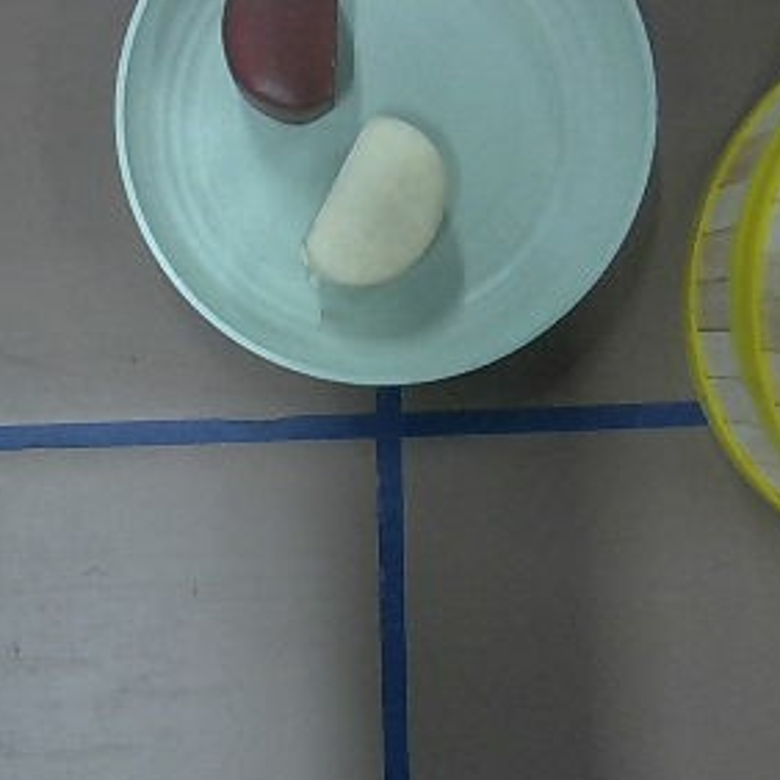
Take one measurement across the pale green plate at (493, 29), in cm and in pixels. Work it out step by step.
Real size ≈ 19.7 cm
Opposite edges: (117, 110), (654, 110)
Size in the image = 654 - 117 = 537 px
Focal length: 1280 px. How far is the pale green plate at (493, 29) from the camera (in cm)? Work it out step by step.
Distance = focal length · real size / size in the image = 1280 · 19.7 / 537 = 47.0 cm
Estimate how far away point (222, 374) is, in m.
0.505
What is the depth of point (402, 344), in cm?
49.1
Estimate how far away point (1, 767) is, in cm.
52.1
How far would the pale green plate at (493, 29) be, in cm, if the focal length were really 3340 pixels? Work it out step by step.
Distance = focal length · real size / size in the image = 3340 · 19.7 / 537 = 122.5 cm
